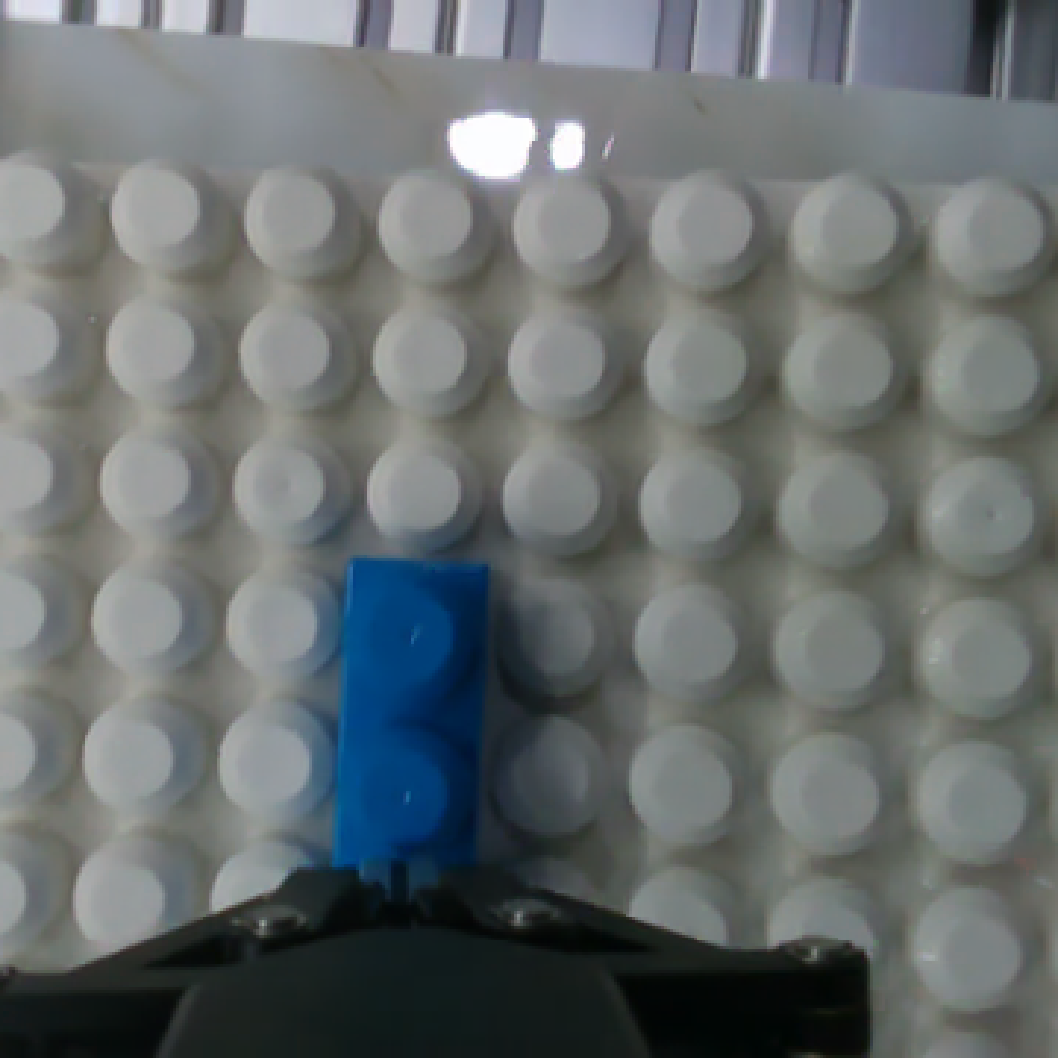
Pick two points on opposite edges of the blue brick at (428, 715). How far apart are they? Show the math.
Real size ≈ 2.9 cm
Edges: (342, 711), (480, 718)
Size in the image = sqrt((480 - 342)^2 + (718 - 711)^2) = 138 px
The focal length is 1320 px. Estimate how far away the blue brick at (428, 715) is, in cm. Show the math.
Distance = focal length * real size / size in the image = 1320 * 2.9 / 138 = 27.7 cm
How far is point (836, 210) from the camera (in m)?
0.299
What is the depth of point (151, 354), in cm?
31.0
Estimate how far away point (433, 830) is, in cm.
26.1
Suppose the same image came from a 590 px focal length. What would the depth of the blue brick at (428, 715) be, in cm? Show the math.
Distance = focal length * real size / size in the image = 590 * 2.9 / 138 = 12.4 cm
